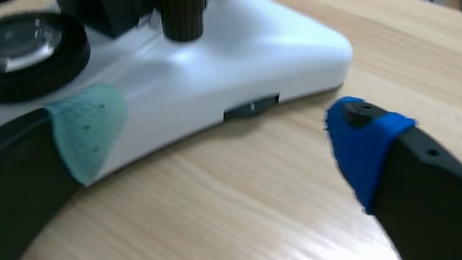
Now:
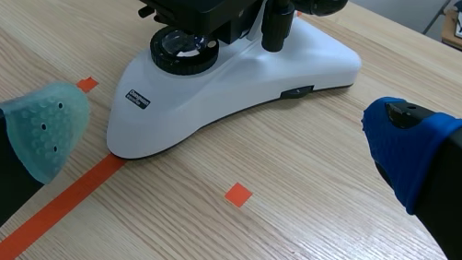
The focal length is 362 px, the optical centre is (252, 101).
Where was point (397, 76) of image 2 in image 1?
[407, 65]
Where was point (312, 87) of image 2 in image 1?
[276, 97]
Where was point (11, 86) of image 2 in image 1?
out of view
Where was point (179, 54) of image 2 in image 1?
[1, 66]
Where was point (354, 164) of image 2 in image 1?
[357, 225]
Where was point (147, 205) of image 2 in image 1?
out of view
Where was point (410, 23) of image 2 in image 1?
hidden
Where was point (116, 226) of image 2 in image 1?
out of view
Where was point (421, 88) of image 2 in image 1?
[447, 79]
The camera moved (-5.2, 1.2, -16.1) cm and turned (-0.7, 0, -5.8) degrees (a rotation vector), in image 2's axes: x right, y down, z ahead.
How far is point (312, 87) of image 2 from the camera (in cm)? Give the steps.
In image 1: (276, 97)
Lens distortion: small
Corrected for the turn = (276, 97) rotated by (0.7, 0, 5.8) degrees = (277, 95)
Disparity in x = 277 - 312 = -35 px
Pixels from centre = 277 - 252 = 25 px
Depth = (focal length * move right - pixels from centre * move ahead) / disparity = (362 * (-5.2) - 25 * (-16.1)) / (-35) = (-1882.4 - (-402.5)) / (-35) = -1479.9 / (-35) = 42.3 cm
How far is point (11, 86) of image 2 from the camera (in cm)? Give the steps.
In image 1: out of view, so can't triangulate
Depth: about 39.2 cm
